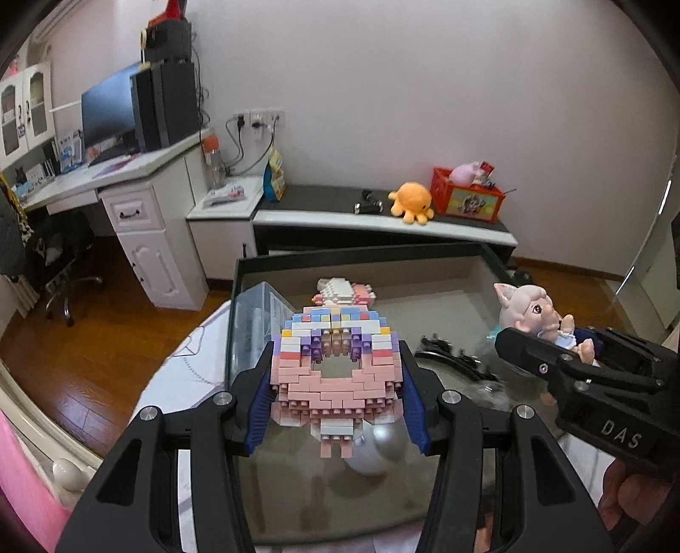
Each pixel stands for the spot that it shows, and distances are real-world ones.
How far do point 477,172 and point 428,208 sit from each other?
320 mm

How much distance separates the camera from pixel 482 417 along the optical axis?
2.64 inches

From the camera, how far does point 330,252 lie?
0.255 meters

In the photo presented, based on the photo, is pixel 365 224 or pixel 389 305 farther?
pixel 365 224

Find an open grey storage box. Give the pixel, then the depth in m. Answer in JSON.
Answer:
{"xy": [425, 266], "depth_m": 0.283}

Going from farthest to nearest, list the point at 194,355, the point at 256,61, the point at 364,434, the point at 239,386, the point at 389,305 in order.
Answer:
the point at 256,61, the point at 389,305, the point at 194,355, the point at 364,434, the point at 239,386

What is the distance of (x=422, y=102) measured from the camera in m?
0.954

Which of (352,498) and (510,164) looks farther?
(510,164)

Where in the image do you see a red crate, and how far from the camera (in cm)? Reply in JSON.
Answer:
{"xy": [466, 196], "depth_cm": 104.3}

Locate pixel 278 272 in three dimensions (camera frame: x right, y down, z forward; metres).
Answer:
(-0.054, -0.008, 0.253)

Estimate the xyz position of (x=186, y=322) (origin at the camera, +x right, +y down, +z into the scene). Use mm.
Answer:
(-701, 202, 1097)

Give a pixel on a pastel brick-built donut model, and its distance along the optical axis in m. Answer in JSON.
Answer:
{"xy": [338, 366], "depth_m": 0.222}

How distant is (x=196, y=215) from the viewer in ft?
3.183

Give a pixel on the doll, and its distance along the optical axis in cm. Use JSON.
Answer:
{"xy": [536, 313], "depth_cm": 15.1}

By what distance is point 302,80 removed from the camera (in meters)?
0.906

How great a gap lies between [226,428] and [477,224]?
126.7cm

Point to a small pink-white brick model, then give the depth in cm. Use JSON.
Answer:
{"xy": [344, 292], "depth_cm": 24.9}

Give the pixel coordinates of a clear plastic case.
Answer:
[259,323]

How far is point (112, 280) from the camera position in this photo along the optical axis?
4.079 feet

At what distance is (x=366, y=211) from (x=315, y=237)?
9.24 inches

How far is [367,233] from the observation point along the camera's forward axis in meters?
1.003

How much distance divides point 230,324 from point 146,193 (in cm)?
85.3

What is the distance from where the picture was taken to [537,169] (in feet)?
3.545
